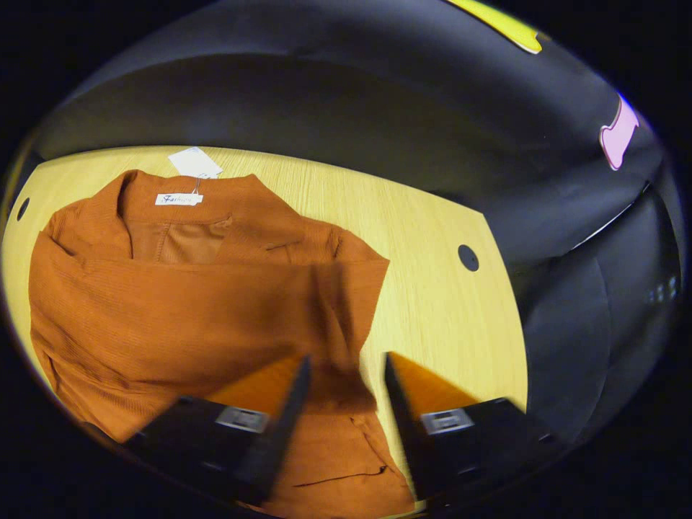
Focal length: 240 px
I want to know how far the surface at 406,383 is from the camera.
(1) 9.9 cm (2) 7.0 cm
1
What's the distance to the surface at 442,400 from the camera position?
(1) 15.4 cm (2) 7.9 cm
2
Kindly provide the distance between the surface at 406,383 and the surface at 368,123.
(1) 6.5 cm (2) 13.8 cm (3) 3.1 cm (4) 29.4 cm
4
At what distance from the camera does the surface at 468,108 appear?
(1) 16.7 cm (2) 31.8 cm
1
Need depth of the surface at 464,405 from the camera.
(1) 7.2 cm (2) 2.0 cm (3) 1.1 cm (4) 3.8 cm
1
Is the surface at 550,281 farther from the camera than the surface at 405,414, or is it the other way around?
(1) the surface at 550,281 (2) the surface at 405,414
1
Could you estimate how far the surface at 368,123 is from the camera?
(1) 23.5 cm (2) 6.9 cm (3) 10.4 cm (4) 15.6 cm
1
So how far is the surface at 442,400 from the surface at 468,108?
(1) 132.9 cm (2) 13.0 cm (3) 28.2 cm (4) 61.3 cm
3
